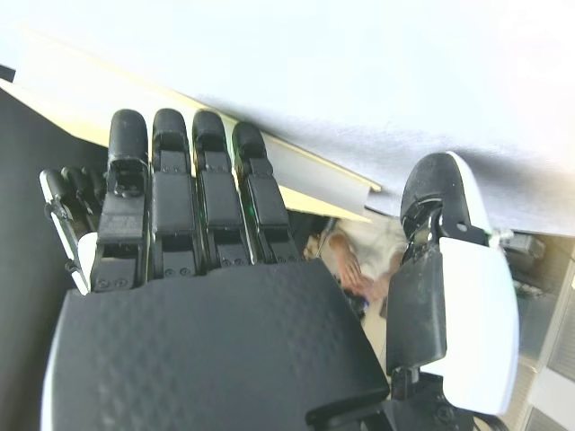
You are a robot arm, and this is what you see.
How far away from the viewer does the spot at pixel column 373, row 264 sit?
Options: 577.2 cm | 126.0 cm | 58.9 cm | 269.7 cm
126.0 cm
